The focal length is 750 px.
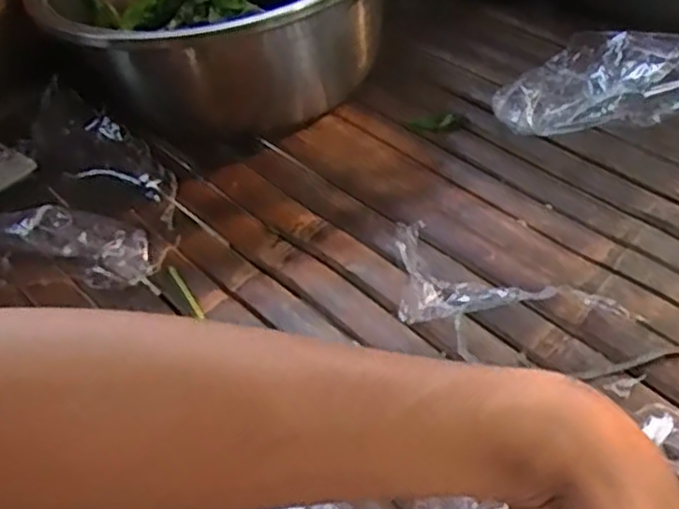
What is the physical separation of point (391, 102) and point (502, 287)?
236 millimetres

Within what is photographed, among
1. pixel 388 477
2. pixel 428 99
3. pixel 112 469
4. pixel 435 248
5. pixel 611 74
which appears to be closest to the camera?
pixel 112 469

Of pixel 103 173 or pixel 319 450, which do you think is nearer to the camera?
pixel 319 450

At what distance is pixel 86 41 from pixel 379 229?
0.809 ft

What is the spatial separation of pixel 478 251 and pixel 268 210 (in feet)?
0.537

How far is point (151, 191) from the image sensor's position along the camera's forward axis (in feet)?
1.959

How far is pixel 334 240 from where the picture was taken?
54.0cm

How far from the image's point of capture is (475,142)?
0.589m

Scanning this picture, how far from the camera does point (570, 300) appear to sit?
450mm

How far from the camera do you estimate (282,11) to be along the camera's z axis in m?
0.516

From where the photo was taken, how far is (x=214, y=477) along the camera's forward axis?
22.6 centimetres

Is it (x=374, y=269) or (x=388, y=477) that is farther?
(x=374, y=269)

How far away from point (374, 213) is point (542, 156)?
0.462ft

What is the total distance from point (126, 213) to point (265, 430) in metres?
0.411

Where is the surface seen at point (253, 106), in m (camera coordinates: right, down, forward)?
(-0.069, -0.121, 0.617)

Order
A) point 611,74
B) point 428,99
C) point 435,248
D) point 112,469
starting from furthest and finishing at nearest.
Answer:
point 428,99 → point 611,74 → point 435,248 → point 112,469

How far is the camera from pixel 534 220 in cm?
52.1

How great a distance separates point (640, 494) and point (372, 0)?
0.456m

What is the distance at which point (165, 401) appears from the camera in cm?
21.7

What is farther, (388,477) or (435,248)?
(435,248)

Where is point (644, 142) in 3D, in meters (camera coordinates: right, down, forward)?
(0.235, -0.086, 0.552)

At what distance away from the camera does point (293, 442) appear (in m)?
0.226

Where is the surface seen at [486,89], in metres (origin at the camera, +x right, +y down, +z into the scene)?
(0.126, -0.141, 0.624)
